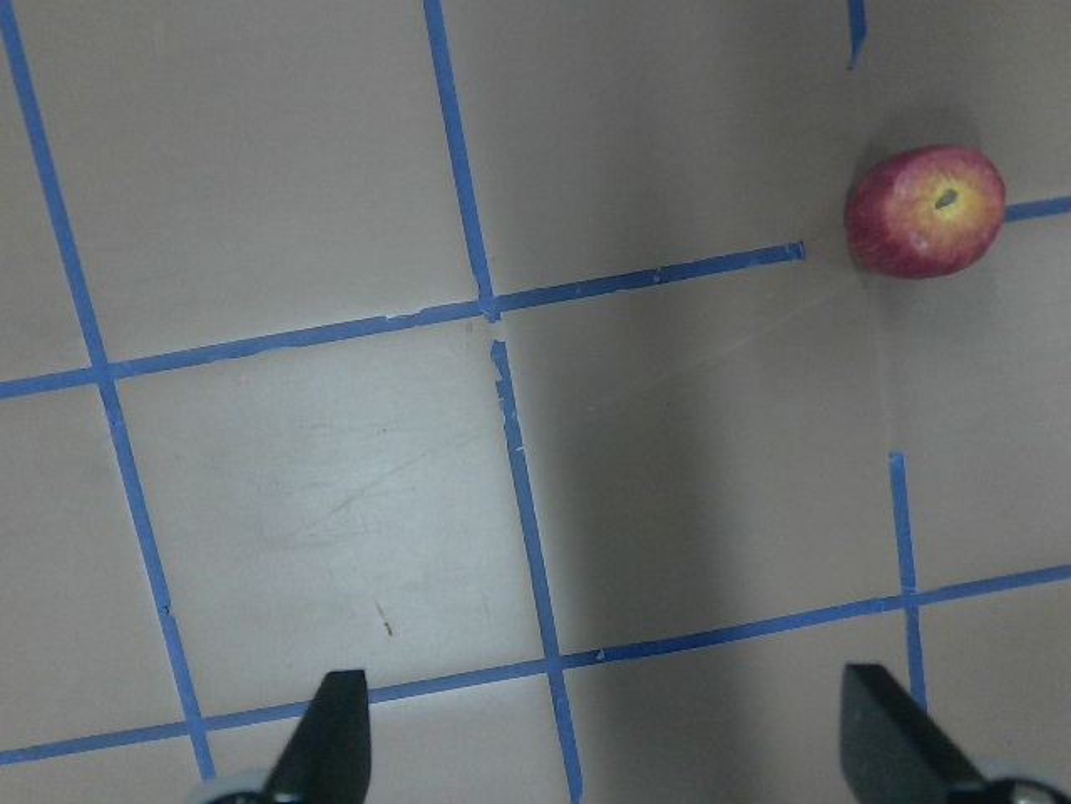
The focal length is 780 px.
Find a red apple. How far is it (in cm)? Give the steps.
Pixel: (924, 216)
Edge pixels: (925, 148), (925, 277)
Apparent size = 277 - 148 = 129 px
True size ~ 6.8 cm
Distance = focal length * true size / apparent size = 780 * 6.8 / 129 = 41.1 cm
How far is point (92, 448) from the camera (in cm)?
47.9
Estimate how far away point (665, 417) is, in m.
0.489
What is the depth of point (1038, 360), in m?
0.492
